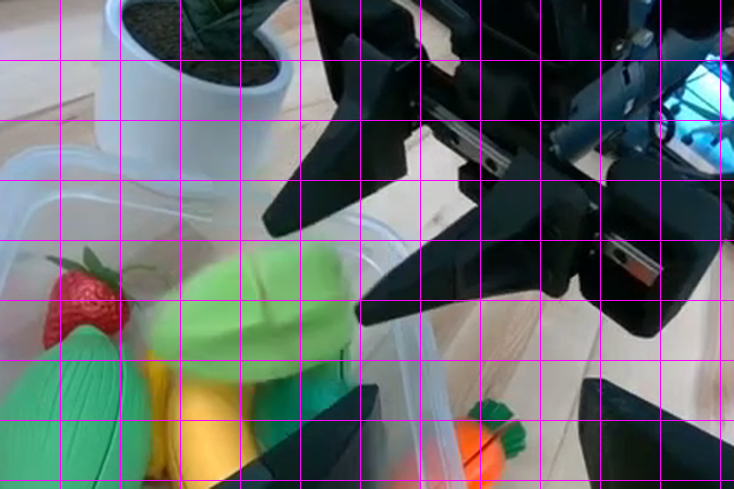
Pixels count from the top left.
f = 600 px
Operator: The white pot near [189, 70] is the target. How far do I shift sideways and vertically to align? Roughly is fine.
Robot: left by 13 centimetres / up by 6 centimetres
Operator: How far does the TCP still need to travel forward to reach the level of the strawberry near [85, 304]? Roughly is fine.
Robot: 12 centimetres
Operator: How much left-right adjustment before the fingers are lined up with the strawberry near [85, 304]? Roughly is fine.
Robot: left by 14 centimetres
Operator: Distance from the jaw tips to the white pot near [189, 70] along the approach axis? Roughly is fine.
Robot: 22 centimetres
